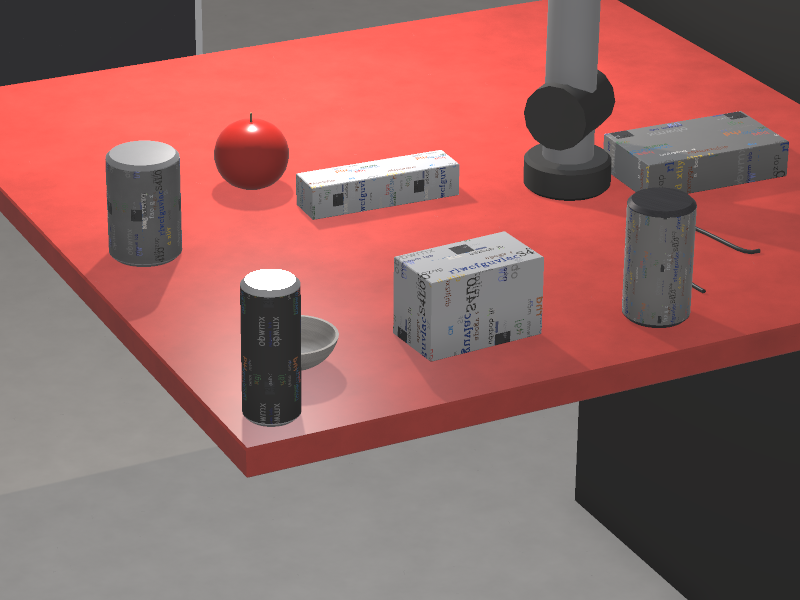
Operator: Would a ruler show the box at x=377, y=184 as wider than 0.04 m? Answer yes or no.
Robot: Yes
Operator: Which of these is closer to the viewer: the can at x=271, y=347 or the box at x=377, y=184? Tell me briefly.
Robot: Going with the can.
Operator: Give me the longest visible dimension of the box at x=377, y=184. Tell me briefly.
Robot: It measures roughly 0.2 m.
